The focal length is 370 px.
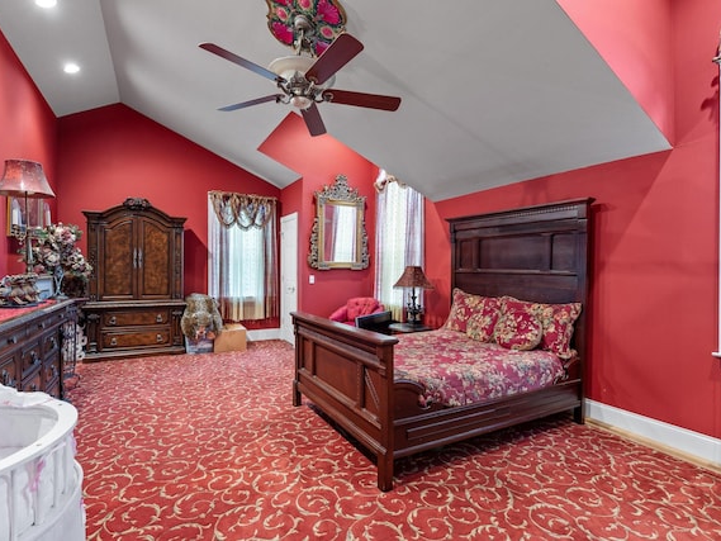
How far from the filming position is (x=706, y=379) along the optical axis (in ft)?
8.70

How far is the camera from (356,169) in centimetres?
606

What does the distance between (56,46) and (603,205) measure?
217 inches

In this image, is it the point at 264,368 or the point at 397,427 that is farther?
the point at 264,368

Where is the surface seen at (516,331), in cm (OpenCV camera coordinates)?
(138, 54, 335)

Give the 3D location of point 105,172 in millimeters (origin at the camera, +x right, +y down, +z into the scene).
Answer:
(-3793, -1451, 5379)

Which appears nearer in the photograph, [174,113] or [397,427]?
[397,427]

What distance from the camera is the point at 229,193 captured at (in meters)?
5.98

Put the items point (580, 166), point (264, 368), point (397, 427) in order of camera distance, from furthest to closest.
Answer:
1. point (264, 368)
2. point (580, 166)
3. point (397, 427)

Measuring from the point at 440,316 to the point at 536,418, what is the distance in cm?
196

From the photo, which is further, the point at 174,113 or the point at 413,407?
the point at 174,113

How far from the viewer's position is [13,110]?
355 centimetres

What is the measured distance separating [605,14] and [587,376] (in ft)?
8.96

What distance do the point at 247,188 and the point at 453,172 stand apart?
11.9 feet

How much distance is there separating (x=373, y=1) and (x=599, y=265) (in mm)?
2720

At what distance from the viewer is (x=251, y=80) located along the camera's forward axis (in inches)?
152

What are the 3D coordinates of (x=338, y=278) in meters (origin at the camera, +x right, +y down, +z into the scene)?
(-0.35, 0.12, 5.93)

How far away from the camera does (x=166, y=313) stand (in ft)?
17.2

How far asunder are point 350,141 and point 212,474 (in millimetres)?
3437

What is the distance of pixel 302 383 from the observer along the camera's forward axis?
11.1ft

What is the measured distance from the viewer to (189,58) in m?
3.75

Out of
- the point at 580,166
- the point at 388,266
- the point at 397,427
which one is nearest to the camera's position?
the point at 397,427

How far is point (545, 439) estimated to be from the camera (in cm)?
293
